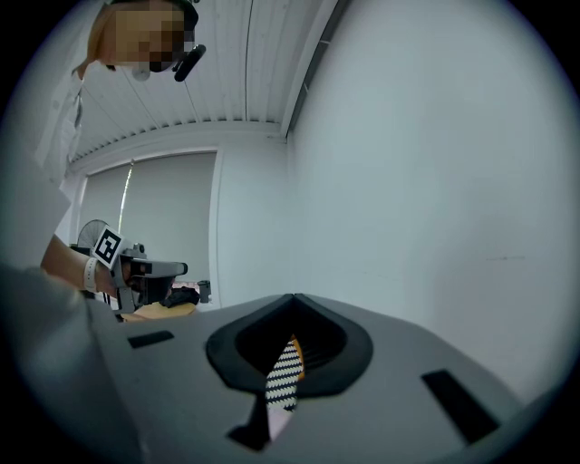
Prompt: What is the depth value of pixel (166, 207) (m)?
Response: 1.46

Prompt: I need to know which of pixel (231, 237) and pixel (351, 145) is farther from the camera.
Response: pixel (231, 237)

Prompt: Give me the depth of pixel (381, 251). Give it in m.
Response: 0.48

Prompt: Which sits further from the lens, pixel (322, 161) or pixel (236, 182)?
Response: pixel (236, 182)

